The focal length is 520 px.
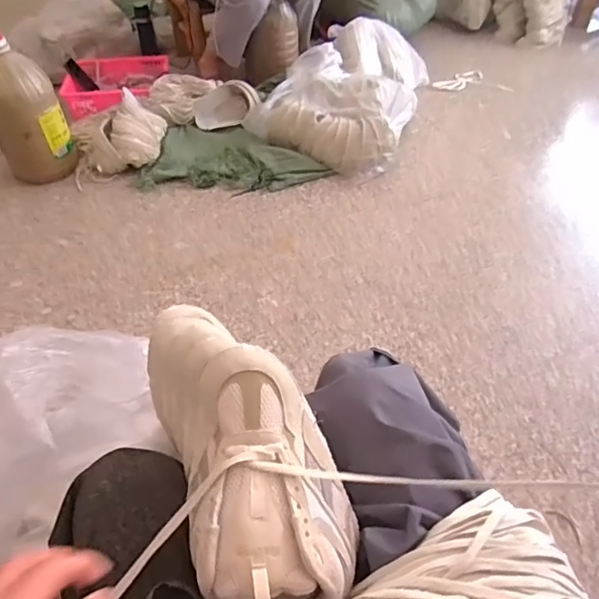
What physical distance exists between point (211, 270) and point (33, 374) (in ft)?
2.363

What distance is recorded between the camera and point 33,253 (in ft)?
4.260

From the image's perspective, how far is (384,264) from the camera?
1306 mm

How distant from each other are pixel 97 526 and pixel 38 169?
4.290 ft

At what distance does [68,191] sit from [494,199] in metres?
1.219

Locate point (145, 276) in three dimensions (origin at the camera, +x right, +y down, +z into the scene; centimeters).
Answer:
(-37.4, -5.5, 126.9)

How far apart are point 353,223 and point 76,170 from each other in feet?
2.746

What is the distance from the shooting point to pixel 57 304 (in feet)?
3.937

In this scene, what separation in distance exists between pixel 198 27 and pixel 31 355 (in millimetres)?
1631

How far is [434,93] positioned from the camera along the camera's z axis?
6.381 feet

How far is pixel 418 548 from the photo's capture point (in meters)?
0.410

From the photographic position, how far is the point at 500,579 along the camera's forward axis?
1.261 feet

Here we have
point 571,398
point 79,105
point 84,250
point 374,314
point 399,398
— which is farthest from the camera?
point 79,105

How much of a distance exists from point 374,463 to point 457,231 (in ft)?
3.479

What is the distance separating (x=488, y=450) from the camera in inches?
38.18

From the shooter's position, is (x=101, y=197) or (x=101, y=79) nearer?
(x=101, y=197)

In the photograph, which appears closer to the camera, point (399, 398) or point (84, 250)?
point (399, 398)

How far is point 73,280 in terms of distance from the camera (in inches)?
49.43

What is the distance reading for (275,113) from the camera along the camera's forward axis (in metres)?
1.574

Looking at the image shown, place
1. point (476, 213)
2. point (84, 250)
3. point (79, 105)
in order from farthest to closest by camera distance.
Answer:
point (79, 105) → point (476, 213) → point (84, 250)

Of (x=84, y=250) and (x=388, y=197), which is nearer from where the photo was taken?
(x=84, y=250)

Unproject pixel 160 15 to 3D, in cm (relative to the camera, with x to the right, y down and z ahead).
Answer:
(-57.4, -117.0, 215.1)

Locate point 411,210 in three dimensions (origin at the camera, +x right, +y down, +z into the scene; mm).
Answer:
(313, -249, 1461)
